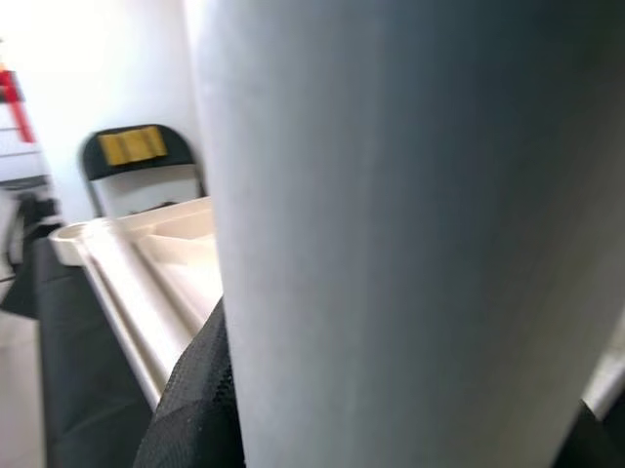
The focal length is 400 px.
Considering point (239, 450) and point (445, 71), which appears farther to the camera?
point (239, 450)

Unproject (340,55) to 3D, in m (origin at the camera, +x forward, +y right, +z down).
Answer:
(0.041, 0.003, -0.018)

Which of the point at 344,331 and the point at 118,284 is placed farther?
the point at 118,284

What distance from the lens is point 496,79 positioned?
3.8 centimetres

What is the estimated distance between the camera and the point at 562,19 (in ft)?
0.12

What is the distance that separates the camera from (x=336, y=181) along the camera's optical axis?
4.5 centimetres

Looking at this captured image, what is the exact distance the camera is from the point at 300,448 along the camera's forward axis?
6.3cm

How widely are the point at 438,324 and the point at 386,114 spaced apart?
0.03 meters

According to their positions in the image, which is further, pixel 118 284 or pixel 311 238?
pixel 118 284

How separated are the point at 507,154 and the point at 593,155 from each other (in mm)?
11

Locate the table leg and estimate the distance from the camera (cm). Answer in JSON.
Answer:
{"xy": [410, 235], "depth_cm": 4.6}

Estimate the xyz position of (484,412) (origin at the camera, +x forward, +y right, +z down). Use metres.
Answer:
(0.056, 0.025, 0.026)

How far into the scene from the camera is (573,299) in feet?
0.17

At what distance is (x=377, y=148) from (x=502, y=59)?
0.047 ft

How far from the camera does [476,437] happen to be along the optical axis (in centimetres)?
5.8

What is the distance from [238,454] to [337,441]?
0.01m

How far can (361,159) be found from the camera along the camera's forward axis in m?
0.04

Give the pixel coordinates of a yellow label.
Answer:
(138, 150)

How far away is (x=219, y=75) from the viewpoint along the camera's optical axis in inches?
1.89
